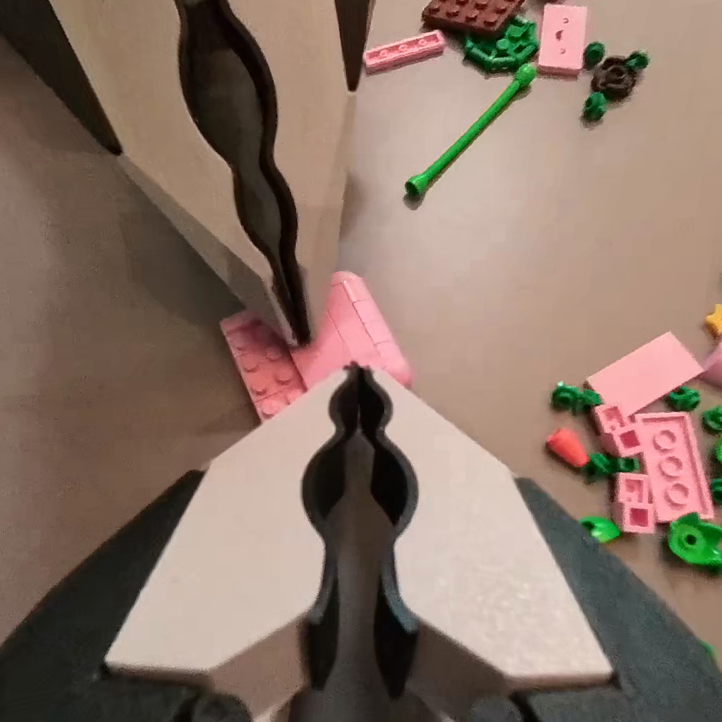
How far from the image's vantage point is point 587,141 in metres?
0.206

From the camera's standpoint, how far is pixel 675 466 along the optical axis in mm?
155

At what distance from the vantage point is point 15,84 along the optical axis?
0.228 meters

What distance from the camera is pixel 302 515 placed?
8.4cm

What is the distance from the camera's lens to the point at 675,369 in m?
0.165

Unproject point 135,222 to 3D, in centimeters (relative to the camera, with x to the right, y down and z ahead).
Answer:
(-8.0, -4.7, 19.9)

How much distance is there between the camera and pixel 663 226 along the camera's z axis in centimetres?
19.0

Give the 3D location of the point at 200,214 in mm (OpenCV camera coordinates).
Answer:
(-41, -36, 143)

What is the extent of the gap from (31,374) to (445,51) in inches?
7.65

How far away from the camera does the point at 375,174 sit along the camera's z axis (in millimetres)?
204

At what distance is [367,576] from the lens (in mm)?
146

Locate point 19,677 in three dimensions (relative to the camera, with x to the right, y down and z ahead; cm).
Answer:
(-4.0, 3.7, 5.9)

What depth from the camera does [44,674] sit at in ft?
0.195
